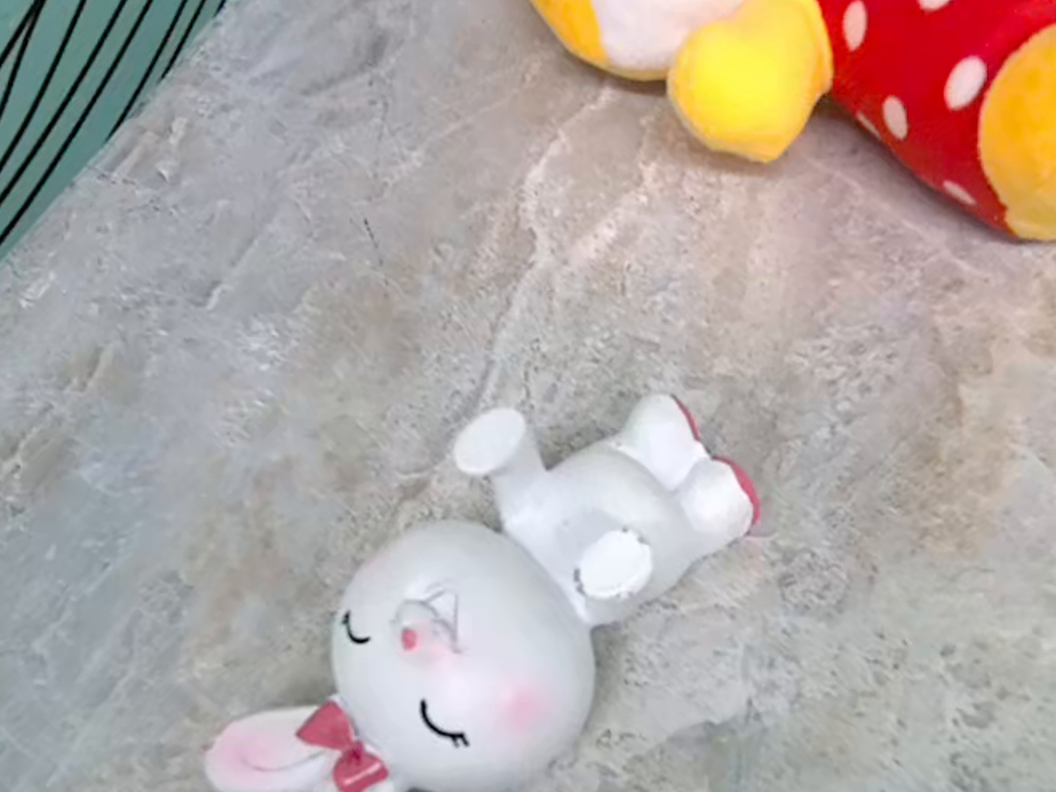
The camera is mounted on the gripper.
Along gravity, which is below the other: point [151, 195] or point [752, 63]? point [151, 195]
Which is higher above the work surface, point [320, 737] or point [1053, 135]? point [1053, 135]
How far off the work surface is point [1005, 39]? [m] 0.050
